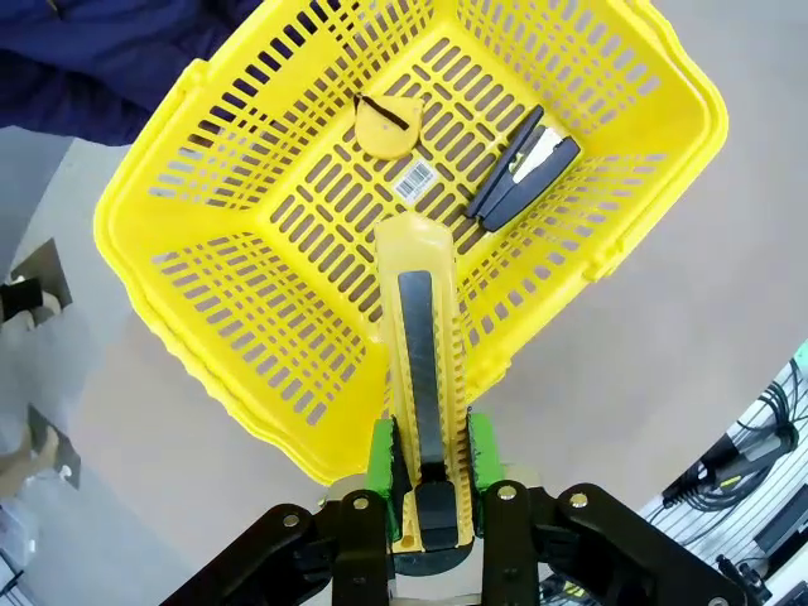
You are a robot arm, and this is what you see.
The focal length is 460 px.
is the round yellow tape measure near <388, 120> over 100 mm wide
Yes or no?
No

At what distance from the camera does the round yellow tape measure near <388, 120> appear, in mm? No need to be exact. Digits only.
383

